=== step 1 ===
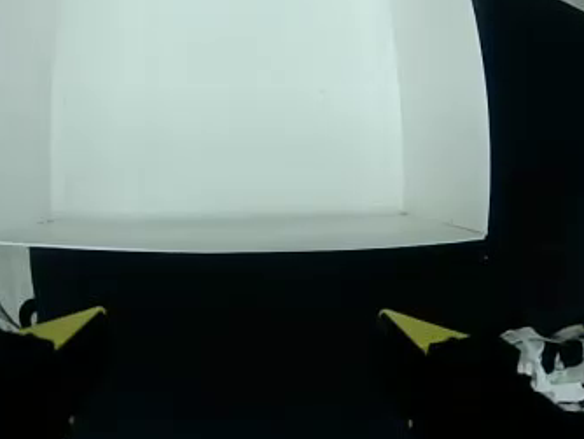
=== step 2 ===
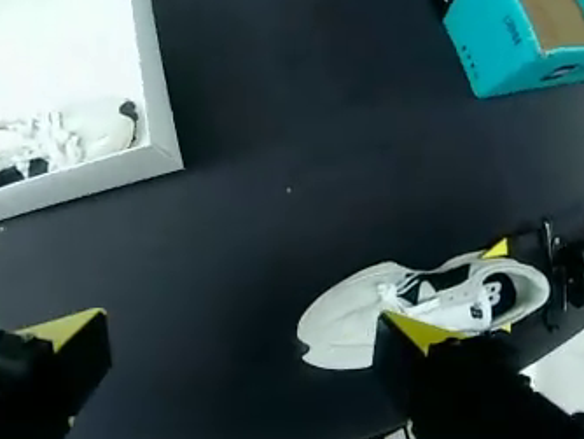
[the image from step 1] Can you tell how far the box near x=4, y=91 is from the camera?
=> roughly 0.230 metres
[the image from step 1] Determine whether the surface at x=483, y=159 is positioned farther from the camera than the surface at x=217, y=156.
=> no
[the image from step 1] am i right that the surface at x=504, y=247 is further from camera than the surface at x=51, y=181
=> yes
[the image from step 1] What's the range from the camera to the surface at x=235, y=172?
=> roughly 0.345 metres
